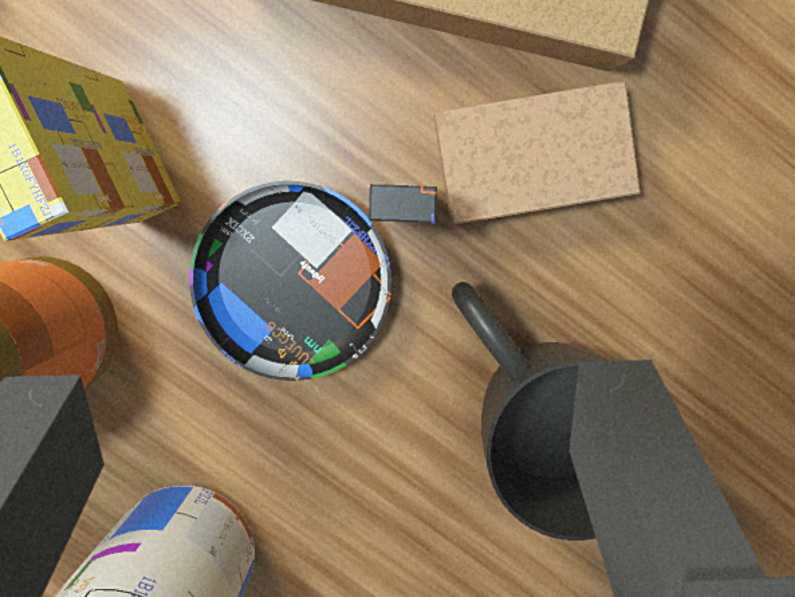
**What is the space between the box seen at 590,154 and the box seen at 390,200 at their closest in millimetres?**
6

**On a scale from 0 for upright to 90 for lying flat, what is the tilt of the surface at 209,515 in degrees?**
0

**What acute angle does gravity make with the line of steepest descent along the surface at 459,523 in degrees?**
90

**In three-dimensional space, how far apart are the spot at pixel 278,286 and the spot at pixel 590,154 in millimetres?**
150

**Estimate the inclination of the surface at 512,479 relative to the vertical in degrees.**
5

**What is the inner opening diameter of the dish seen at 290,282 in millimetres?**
85

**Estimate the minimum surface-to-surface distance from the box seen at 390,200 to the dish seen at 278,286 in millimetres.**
4

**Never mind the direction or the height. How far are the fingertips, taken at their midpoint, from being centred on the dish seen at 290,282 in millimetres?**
41

